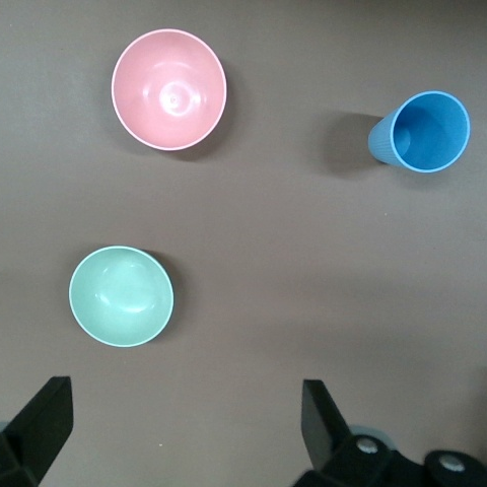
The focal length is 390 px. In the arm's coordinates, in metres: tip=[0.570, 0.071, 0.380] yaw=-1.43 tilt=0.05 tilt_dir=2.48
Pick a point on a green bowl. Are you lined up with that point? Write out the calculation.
Green bowl: at (120, 288)
Spot straight below the gripper: (215, 247)
Gap right in the image ≈ -0.134 m
Gap up in the image ≈ -0.058 m
Image right, in the arm's axes = (cos(yaw), sin(yaw)) = (cos(-1.43), sin(-1.43)) = (0.140, -0.990)
Image up, in the arm's axes = (-sin(yaw), cos(yaw)) = (0.990, 0.140)
Move = gap right × image right + gap up × image up = -0.134 × (0.140, -0.990) + (-0.058) × (0.990, 0.140) = (-0.076, 0.125) m
Target = tip + move = (0.570, 0.071) + (-0.076, 0.125) = (0.494, 0.196) m
Length of the move = √((-0.076)² + 0.125²) = 0.146 m
Lined up (within 0.02 m)? 0.146 ≥ 0.02, so no
